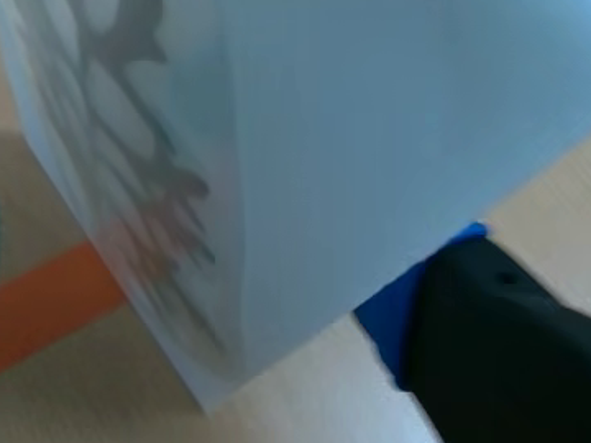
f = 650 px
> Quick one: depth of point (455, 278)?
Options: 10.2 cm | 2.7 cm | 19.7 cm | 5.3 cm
10.2 cm
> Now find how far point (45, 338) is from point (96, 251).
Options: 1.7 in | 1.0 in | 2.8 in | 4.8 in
1.0 in
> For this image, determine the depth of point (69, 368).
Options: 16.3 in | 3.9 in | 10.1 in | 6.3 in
6.3 in
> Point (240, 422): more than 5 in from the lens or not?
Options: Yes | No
Yes
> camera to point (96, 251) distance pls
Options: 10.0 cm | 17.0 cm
17.0 cm
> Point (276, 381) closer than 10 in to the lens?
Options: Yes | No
Yes
